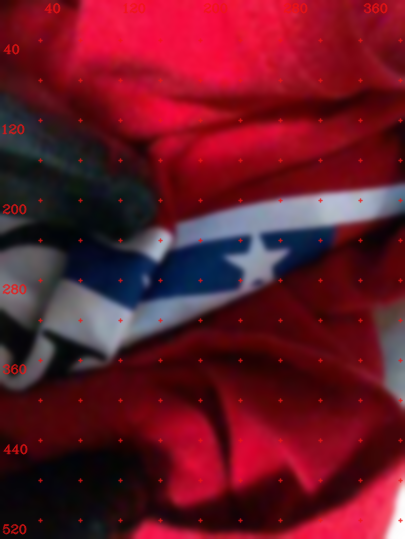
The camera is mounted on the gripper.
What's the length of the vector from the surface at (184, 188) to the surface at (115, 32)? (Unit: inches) 1.2 in
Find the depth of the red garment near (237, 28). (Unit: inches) The depth is 3.3 in.
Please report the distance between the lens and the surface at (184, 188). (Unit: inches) The camera is 4.0 in from the surface at (184, 188).
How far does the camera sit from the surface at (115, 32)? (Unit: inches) Its depth is about 3.4 in.
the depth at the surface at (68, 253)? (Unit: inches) Roughly 3.7 in.
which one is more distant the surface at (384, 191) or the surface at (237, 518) The more distant is the surface at (384, 191).
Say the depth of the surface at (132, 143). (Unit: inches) The camera is 4.0 in from the surface at (132, 143).
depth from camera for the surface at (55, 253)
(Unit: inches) Around 3.8 in.
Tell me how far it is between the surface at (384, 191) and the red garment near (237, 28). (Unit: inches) That's roughly 1.8 in.
